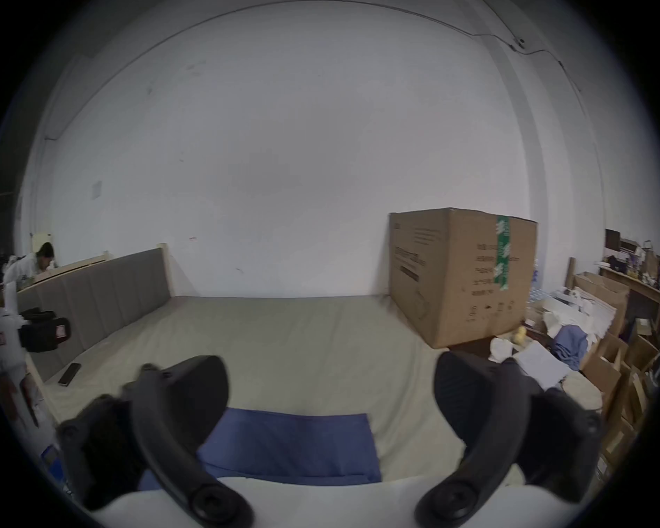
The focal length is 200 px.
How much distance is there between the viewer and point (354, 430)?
1.094 feet

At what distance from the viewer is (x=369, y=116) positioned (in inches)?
38.99

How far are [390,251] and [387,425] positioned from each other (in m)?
0.964

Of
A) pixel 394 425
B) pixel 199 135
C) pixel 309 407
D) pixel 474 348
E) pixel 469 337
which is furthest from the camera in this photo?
pixel 199 135

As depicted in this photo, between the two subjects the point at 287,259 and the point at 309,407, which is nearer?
the point at 309,407

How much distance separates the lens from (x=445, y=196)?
1115 millimetres

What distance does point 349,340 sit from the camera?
72.0 cm

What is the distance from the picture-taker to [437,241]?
2.041 feet

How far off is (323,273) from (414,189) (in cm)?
76.4

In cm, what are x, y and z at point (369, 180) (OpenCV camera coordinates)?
(23.3, -49.0, 108.3)

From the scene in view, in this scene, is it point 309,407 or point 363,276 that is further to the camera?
point 363,276

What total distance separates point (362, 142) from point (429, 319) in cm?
101.5

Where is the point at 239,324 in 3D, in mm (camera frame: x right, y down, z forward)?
(-410, 276, 818)

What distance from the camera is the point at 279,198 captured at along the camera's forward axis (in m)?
1.085

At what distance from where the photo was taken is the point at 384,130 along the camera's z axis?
1.013 meters

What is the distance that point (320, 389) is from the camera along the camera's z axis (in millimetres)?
470

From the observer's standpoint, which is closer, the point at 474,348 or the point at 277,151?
the point at 474,348

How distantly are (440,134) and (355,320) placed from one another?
1301 millimetres

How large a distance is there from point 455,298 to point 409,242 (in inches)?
14.39

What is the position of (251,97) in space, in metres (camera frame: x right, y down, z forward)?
(-0.506, -1.082, 0.921)

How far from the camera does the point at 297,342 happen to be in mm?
704

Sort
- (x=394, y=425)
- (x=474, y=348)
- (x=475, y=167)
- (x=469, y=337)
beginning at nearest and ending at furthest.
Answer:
(x=394, y=425) → (x=474, y=348) → (x=469, y=337) → (x=475, y=167)

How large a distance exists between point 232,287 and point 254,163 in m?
0.782
